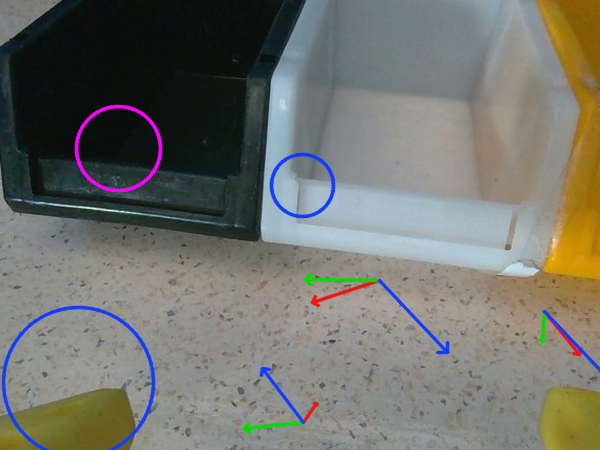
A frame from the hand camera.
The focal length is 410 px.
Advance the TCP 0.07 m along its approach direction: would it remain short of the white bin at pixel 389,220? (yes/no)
Yes
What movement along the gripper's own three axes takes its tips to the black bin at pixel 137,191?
0.087 m left, then 0.017 m up, then 0.109 m forward
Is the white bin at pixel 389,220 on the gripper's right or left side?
Right
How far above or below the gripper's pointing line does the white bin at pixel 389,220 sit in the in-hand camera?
0.009 m up
